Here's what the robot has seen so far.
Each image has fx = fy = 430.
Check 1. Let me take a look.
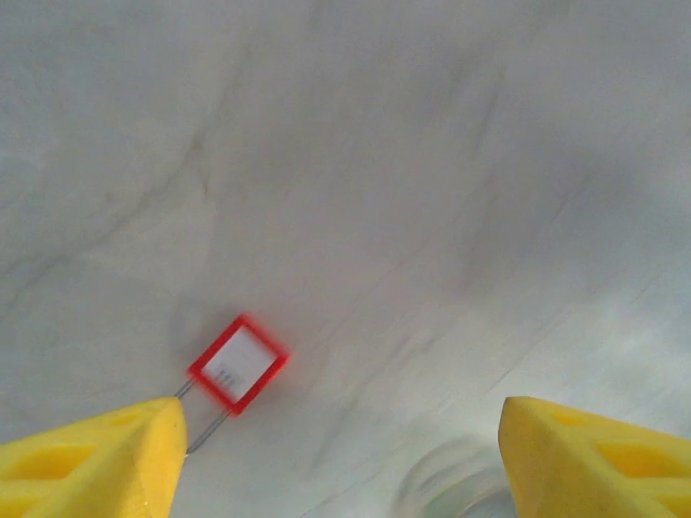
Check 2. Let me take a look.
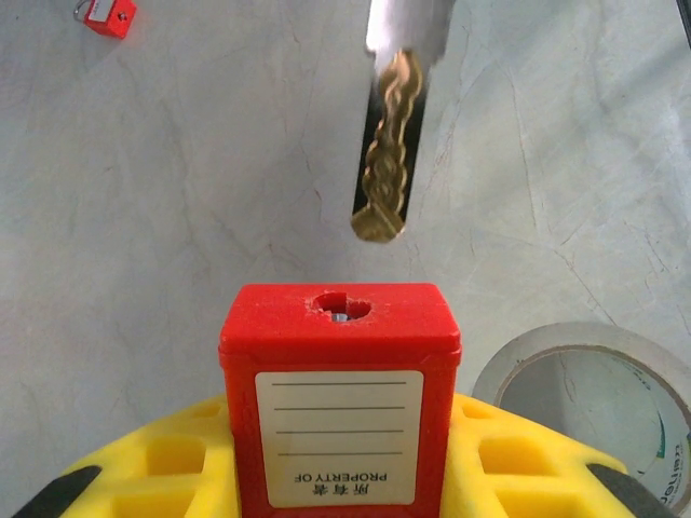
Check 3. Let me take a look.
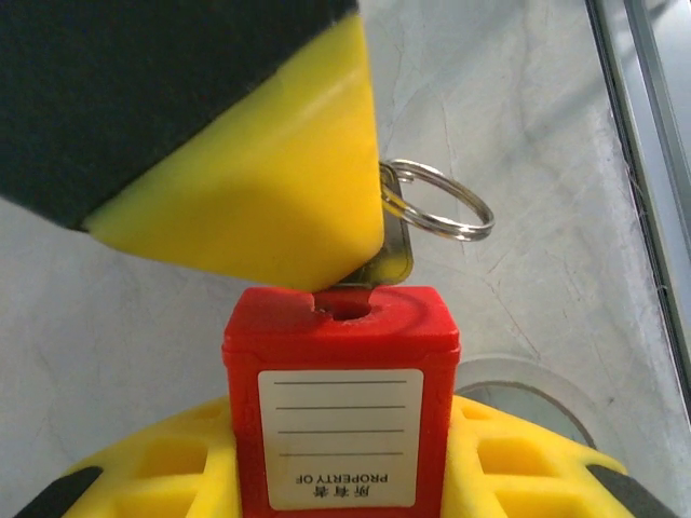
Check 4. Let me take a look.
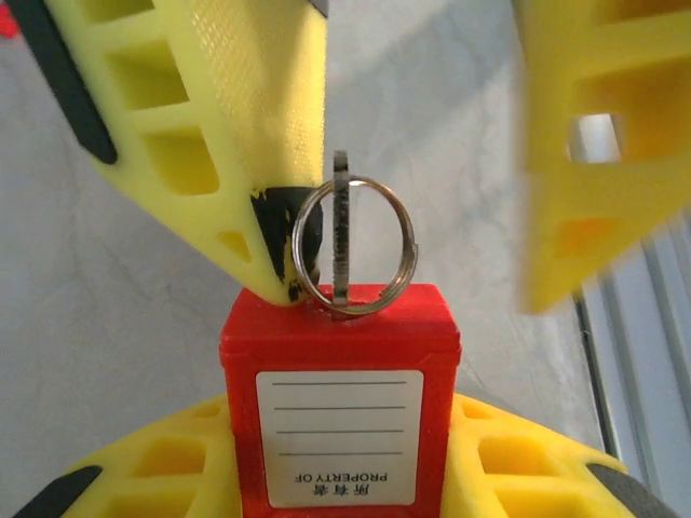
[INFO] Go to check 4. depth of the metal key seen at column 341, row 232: 67 mm
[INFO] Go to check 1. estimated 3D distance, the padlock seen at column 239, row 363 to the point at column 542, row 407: 183 mm
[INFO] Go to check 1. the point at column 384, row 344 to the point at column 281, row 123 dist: 161 mm
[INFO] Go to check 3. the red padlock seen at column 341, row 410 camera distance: 68 mm
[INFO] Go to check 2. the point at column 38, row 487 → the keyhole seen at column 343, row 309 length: 472 mm
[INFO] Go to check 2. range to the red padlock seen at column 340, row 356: 64 mm
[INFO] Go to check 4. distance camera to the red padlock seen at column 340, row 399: 68 mm
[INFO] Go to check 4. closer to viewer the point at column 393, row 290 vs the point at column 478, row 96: the point at column 393, row 290
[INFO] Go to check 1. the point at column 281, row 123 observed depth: 283 mm
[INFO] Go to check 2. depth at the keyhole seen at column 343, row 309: 77 mm
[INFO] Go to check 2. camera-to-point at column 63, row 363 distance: 407 mm
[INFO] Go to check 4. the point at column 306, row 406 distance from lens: 68 mm
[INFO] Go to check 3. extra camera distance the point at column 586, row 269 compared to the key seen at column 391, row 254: 162 mm
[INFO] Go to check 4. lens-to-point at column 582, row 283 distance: 53 mm
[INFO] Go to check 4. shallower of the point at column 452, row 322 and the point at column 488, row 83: the point at column 452, row 322
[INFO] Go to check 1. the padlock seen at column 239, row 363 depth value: 236 mm
